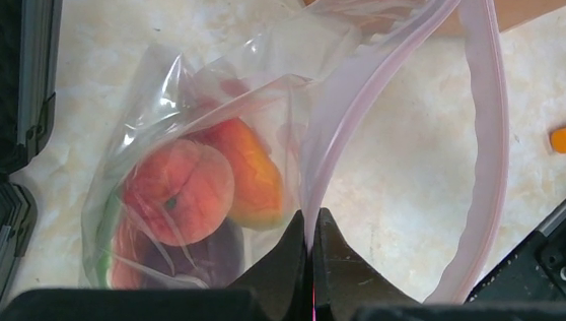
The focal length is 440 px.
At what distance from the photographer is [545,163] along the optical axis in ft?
1.454

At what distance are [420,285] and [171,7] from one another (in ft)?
1.101

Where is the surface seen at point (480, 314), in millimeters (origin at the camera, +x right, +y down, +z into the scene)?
(15, 12, 32)

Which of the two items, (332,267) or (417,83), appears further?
(417,83)

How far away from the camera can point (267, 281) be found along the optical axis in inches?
3.41

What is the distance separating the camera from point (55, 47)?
28.1cm

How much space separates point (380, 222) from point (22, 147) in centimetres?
28.7

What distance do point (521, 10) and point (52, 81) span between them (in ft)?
1.153

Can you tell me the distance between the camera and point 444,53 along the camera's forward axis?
1.413 feet

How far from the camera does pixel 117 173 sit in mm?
353

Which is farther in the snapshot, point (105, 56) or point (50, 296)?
point (105, 56)

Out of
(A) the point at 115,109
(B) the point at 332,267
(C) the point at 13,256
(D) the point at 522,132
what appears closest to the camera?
(B) the point at 332,267

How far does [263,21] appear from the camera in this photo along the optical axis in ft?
1.301

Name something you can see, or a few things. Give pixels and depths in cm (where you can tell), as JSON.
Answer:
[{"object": "zip-top bag", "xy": [170, 90], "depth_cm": 37.4}, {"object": "zipper", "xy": [487, 121]}]

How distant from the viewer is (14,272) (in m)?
0.329

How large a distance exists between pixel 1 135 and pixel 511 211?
443 mm

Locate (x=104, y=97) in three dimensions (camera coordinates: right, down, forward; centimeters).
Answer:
(-14.4, -5.1, 36.5)

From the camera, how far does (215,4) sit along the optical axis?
1.277 feet
